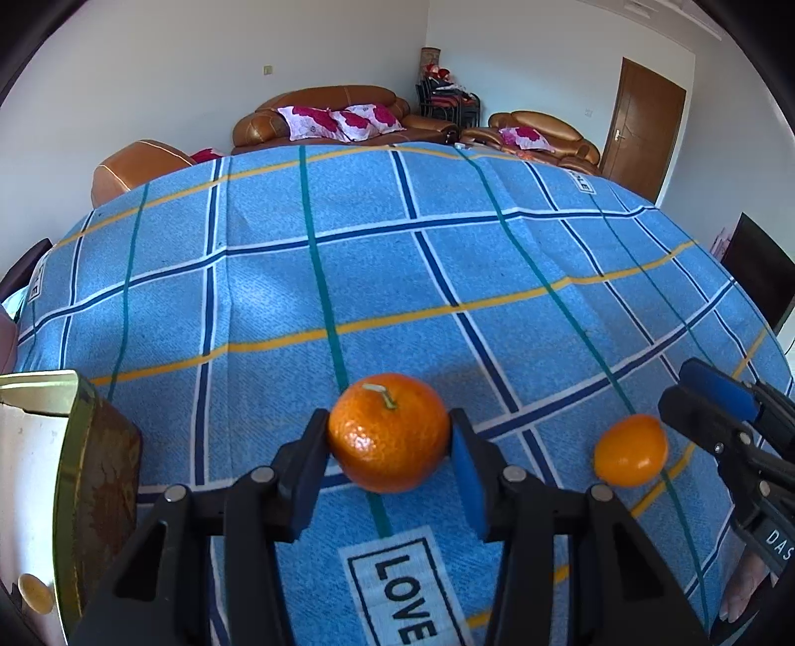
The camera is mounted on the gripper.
- Would the blue checked cloth near [222, 299] be on the right or left hand side of a person facing the camera head-on?
- Right.
- Does the left half of the photo contain more or less of the blue checked cloth near [222, 299] than the right half?
- More.
